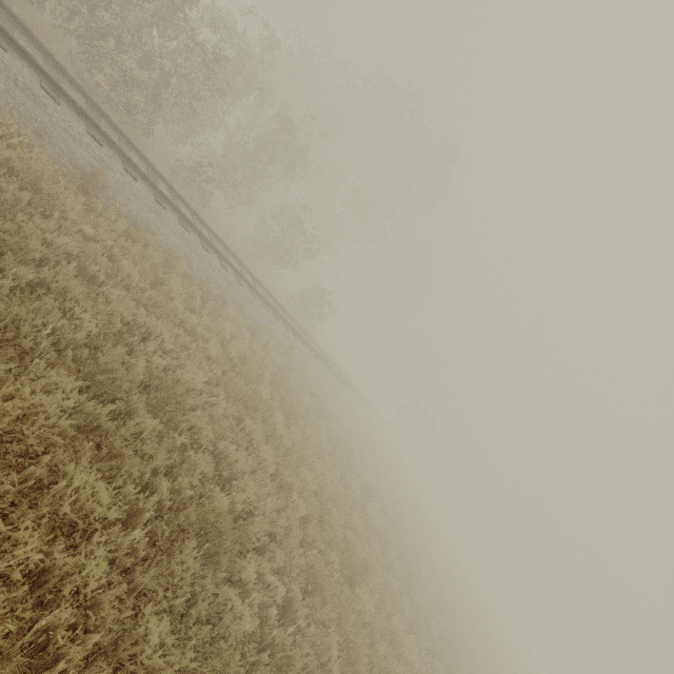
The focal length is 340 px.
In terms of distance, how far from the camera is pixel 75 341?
4.50m

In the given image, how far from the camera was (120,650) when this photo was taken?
10.1ft

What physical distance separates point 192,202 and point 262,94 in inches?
254

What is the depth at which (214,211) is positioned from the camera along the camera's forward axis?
60.3 feet

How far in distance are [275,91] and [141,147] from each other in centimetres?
1522

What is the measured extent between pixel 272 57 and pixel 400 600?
22029 millimetres

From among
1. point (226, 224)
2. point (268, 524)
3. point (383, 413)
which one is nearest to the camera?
point (268, 524)

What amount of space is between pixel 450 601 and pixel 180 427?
54.8 feet

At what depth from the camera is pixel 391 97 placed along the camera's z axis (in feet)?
79.3

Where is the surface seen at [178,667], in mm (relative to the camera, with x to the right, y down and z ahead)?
(-1376, 2866, 2926)

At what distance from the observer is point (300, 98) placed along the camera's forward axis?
969 inches

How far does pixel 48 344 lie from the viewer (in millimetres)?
4105

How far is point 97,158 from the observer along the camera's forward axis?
776 centimetres

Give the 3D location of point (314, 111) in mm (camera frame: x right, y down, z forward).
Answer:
(-1643, -16391, 24453)

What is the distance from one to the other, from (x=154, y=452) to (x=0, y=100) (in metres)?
6.59

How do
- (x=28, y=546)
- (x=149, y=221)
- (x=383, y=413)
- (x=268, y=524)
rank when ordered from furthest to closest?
(x=383, y=413)
(x=149, y=221)
(x=268, y=524)
(x=28, y=546)

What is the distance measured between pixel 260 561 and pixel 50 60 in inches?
469

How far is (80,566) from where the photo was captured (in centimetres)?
300

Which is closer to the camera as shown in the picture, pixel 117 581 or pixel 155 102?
pixel 117 581

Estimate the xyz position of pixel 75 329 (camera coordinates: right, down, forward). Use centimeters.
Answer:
(-378, -11, 487)

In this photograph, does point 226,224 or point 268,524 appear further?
point 226,224

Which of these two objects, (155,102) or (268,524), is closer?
(268,524)

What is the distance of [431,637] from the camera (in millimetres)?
10039
